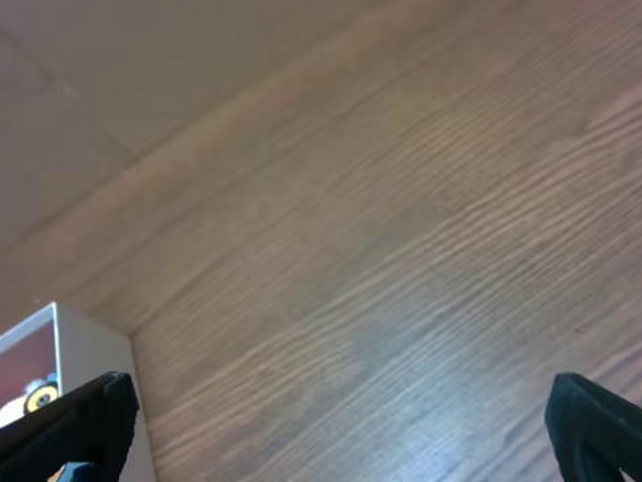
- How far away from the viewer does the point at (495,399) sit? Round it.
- 29 centimetres.
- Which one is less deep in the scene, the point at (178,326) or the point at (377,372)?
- The point at (377,372).
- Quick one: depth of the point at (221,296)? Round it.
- 43 centimetres.
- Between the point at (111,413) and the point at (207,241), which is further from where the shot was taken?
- The point at (207,241).
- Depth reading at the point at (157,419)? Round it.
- 39 centimetres.
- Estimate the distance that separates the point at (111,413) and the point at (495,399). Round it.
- 27 centimetres.
